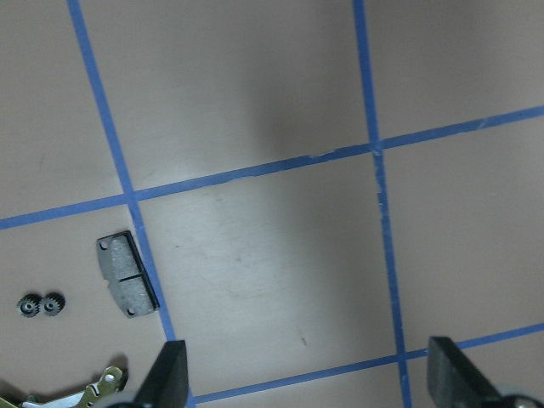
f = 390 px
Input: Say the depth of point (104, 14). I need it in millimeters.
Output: Approximately 340 mm.
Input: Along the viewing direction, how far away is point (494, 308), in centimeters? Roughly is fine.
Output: Approximately 43 cm.
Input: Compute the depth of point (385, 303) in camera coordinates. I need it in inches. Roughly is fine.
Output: Approximately 17 in.
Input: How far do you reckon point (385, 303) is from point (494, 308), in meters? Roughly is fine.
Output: Approximately 0.12 m.
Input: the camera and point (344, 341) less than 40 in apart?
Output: Yep.
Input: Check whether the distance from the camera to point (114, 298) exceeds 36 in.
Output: Nope.
